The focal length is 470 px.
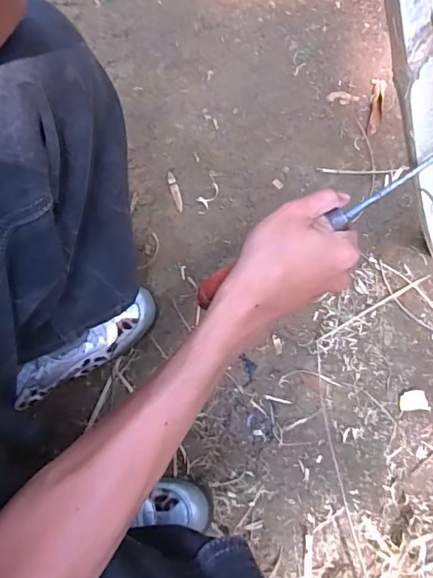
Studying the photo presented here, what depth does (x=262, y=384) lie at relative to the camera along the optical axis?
644 mm

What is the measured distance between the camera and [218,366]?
1.060 feet

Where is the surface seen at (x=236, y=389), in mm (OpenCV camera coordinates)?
(38, 132, 646)

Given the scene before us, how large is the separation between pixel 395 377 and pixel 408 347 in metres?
0.05

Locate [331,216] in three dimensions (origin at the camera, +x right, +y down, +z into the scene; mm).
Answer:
(95, -59, 354)

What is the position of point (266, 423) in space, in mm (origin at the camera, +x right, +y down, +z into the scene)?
(77, 176, 633)

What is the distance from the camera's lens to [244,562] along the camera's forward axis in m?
0.30

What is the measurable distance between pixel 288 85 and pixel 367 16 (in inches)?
6.98

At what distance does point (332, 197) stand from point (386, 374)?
365mm

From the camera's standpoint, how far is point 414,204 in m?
0.65

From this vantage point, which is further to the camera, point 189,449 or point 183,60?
point 183,60

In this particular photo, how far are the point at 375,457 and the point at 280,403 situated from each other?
145 mm

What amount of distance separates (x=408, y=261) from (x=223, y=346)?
43.8 cm

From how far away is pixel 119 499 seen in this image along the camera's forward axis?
31.5 centimetres

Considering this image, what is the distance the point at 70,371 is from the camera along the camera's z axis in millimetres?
619

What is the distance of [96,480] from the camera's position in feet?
1.01

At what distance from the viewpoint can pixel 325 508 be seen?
0.60 metres

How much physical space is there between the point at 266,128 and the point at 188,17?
238mm

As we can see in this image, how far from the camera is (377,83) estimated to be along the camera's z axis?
2.230 feet

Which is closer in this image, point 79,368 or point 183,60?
point 79,368
